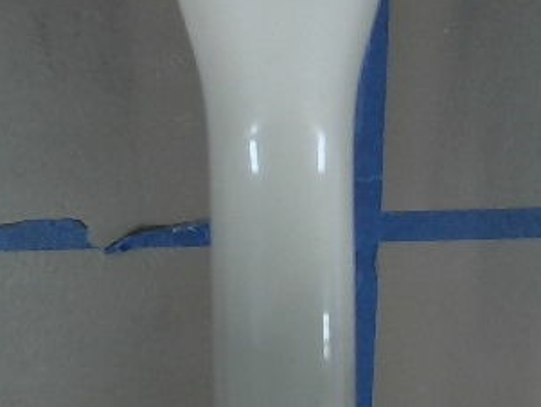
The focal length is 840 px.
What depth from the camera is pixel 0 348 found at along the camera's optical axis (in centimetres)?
26.0

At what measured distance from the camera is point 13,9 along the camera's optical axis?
0.745 ft

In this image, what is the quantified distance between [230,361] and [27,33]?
0.141m

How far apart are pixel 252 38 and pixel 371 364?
0.575ft

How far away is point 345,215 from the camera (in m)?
0.124

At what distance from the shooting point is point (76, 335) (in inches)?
10.28

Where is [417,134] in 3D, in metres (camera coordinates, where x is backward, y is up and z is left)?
(-0.248, 0.020, -0.043)

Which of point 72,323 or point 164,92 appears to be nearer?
point 164,92

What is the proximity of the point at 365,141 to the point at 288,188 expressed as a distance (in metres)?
0.130

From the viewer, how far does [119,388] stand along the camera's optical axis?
0.880 feet

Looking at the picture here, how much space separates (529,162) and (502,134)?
0.042 feet

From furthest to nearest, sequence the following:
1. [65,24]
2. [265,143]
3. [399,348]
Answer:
1. [399,348]
2. [65,24]
3. [265,143]

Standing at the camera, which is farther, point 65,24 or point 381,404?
point 381,404

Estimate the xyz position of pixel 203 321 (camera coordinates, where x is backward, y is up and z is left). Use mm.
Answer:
(-263, -37, 21)

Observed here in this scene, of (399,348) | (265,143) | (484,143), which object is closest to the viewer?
(265,143)

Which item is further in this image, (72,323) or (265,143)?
(72,323)

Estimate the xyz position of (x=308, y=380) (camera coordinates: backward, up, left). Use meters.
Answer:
(-0.123, -0.026, -0.005)

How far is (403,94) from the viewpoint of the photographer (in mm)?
244

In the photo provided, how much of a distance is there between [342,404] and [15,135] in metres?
0.150

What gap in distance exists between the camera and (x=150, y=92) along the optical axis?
0.780ft

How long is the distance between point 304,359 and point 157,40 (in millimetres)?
135

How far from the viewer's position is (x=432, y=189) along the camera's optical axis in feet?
0.834

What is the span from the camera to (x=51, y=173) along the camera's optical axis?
243 mm
